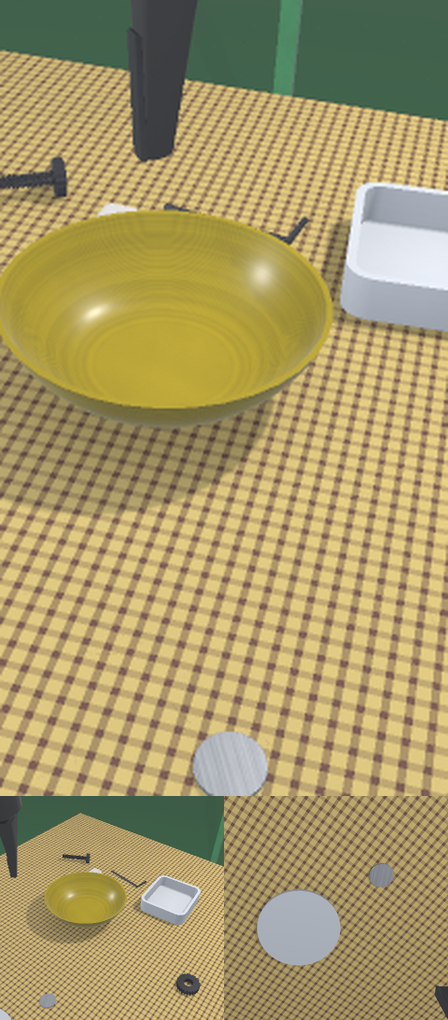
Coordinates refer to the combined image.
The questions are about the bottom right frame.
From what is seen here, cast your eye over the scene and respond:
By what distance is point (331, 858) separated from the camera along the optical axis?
14.20 inches

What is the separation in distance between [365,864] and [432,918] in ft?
0.332

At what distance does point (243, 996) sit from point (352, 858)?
0.209m

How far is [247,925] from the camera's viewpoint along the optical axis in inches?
14.96

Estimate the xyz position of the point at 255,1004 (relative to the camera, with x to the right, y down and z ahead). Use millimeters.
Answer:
(-97, 118, 422)

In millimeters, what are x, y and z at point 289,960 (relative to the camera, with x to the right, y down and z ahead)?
(-52, 59, 398)

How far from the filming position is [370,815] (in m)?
0.348

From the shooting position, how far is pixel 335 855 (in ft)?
1.180

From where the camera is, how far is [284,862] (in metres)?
0.357

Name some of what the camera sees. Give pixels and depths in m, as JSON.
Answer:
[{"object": "coin", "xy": [381, 875], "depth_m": 0.371}, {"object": "coaster", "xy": [298, 927], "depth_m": 0.383}]

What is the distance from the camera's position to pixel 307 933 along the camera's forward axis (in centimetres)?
38.7

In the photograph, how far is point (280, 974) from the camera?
0.408 m

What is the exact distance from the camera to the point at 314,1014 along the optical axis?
43.6 cm
